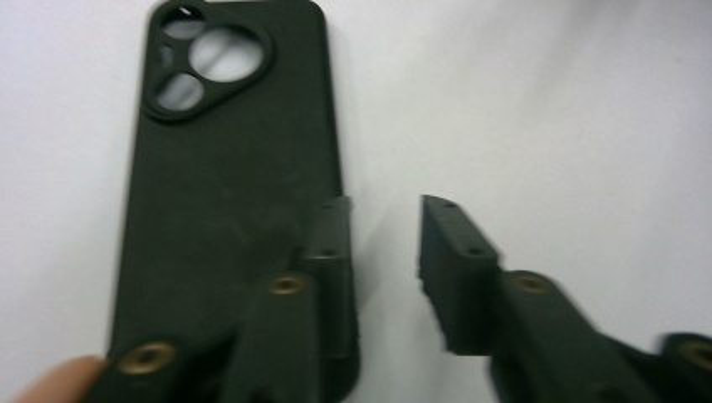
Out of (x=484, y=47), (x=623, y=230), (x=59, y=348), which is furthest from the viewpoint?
(x=484, y=47)

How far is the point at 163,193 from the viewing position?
0.134 m

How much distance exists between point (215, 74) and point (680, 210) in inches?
8.05

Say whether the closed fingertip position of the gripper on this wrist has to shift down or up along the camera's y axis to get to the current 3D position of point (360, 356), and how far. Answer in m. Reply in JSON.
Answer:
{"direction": "down", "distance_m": 0.045}

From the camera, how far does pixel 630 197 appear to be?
149 millimetres

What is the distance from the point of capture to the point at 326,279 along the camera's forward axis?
0.249 feet

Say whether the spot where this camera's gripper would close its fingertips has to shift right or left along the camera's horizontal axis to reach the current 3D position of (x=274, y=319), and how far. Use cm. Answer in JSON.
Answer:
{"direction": "left", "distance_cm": 2.3}

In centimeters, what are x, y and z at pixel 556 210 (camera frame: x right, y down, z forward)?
(8.1, 0.4, 14.6)

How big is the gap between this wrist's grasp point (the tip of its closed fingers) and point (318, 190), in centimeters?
3.5

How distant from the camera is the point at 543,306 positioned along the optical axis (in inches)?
2.49

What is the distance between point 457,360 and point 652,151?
12.6 cm

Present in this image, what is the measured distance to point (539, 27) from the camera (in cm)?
18.1

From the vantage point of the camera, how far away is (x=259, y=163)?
13.9cm

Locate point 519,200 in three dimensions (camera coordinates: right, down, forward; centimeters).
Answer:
(6.6, 0.0, 14.7)

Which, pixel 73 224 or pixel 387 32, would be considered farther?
pixel 387 32

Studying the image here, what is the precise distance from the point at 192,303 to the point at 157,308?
0.044 ft

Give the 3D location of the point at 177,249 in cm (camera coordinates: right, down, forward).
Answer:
(-6.2, 1.7, 12.7)

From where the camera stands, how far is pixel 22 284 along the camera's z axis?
126 mm

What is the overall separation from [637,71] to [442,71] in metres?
0.096

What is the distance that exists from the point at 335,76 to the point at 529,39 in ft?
0.323

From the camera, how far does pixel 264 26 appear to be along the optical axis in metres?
0.163

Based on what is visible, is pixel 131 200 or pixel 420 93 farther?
pixel 420 93

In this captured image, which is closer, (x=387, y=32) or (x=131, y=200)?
(x=131, y=200)

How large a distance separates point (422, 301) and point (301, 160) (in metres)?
0.069

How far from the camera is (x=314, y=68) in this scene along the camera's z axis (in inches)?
6.14

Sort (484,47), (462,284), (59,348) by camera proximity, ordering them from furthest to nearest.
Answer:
(484,47)
(59,348)
(462,284)

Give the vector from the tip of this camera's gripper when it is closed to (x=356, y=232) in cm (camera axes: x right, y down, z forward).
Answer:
(-0.9, 0.4, 2.5)
